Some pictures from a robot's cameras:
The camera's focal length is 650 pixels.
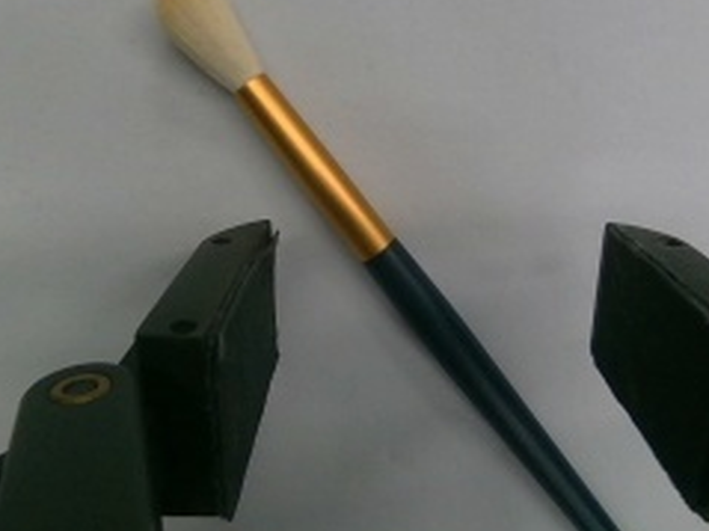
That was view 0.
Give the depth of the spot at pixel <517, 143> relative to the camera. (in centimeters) It's about 12.2 cm away.
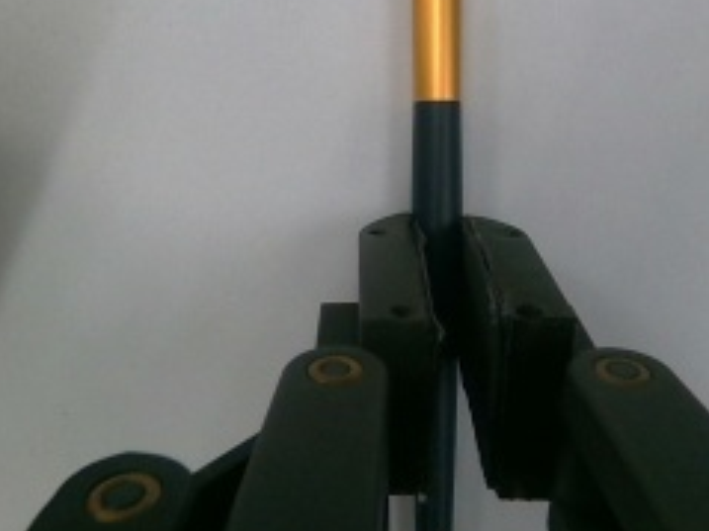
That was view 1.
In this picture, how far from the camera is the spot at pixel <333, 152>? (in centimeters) 10.8 cm or so.
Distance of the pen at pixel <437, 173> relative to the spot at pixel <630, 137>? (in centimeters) Approximately 3.7 cm.
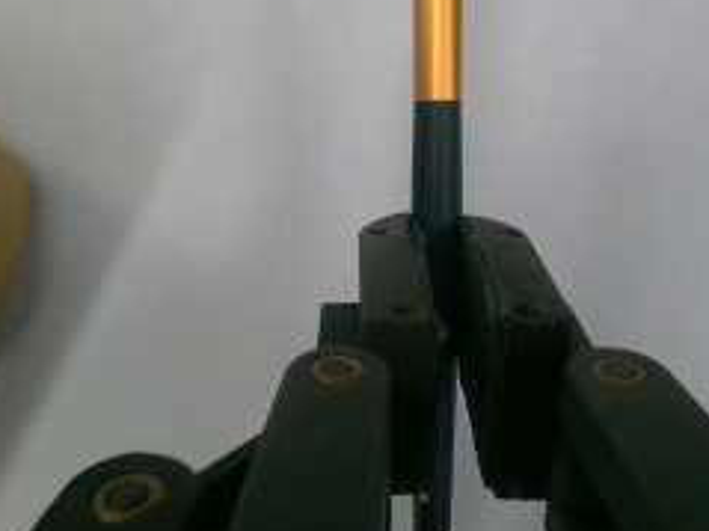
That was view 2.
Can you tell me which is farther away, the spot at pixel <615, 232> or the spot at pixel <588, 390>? Farther: the spot at pixel <615, 232>
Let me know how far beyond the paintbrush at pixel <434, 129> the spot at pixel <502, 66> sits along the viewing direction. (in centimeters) Something like 5.2 cm.
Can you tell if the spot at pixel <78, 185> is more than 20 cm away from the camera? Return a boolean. False
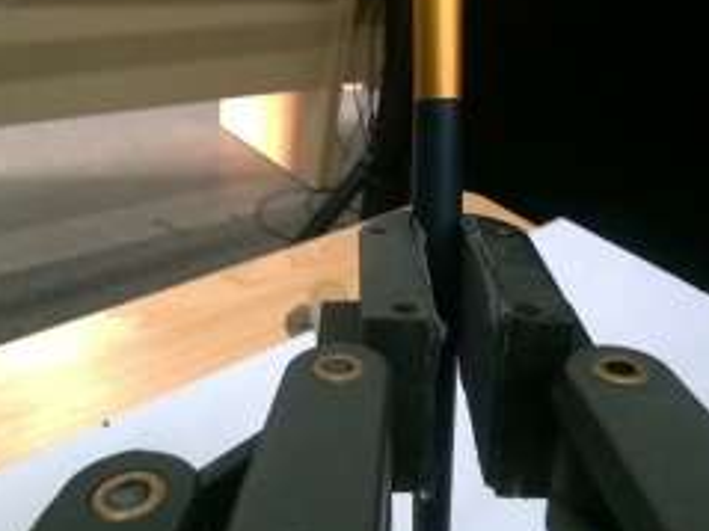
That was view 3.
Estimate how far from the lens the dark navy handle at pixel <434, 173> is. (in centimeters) The dark navy handle at pixel <434, 173> sits about 8.8 cm away.
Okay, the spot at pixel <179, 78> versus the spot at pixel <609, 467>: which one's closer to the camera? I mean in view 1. Closer: the spot at pixel <609, 467>
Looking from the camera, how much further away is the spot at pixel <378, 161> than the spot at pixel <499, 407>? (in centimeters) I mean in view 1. About 3.1 cm.
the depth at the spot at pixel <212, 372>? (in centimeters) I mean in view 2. I'd say 13.8 cm.
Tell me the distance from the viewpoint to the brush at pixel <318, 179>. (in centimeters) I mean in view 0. It's roughly 11.0 cm from the lens.
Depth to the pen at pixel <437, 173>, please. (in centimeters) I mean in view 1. It's 9.4 cm away.
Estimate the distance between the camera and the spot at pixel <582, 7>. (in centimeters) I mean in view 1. Around 10.4 cm.
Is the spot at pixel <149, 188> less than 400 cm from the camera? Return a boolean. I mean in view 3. True
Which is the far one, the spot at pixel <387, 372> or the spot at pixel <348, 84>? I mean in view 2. I'd go with the spot at pixel <348, 84>.
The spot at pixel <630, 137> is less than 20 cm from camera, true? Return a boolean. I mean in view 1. True
